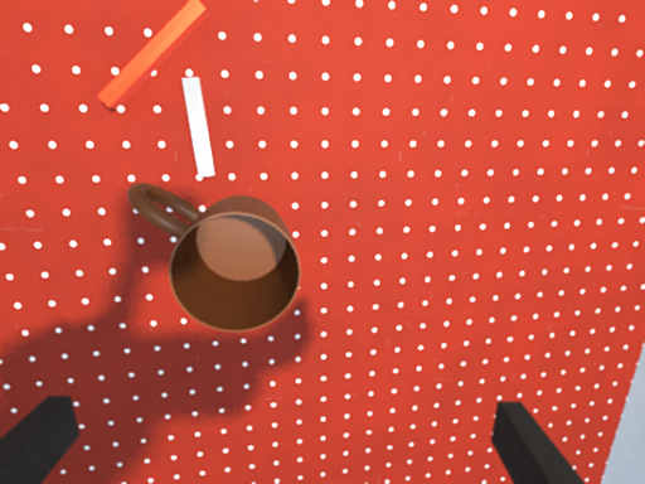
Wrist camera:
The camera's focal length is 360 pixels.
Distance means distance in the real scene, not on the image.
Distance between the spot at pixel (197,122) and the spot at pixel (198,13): 63 mm
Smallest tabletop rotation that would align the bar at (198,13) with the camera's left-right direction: 42°
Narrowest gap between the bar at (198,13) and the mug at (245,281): 51 mm
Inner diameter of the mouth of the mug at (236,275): 72 mm
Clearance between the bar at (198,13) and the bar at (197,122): 15 mm
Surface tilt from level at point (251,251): 0°
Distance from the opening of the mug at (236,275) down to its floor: 68 mm
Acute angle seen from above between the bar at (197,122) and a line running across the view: 86°
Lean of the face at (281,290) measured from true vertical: 2°
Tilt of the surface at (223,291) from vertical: 4°
